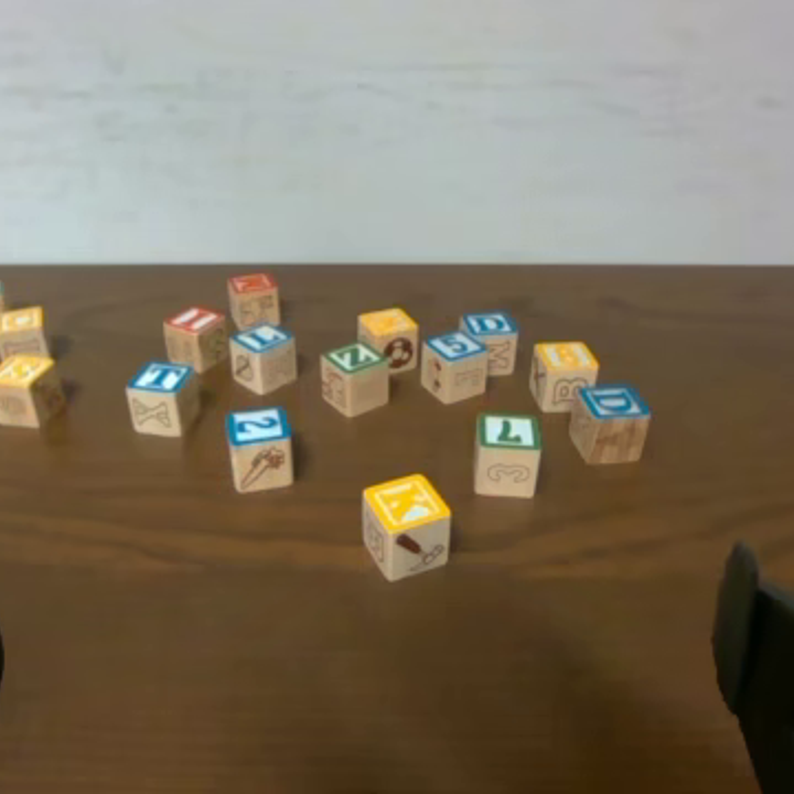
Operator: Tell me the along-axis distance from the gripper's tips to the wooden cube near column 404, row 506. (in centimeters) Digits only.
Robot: 19.0
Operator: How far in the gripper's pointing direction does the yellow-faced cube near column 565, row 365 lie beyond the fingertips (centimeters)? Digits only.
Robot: 31.2
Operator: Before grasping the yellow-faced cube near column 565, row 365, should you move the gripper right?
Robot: Yes
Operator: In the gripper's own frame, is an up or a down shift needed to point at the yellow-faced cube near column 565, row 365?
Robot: down
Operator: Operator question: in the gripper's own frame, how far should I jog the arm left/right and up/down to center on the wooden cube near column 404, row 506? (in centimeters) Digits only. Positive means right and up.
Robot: (2.2, -10.1)
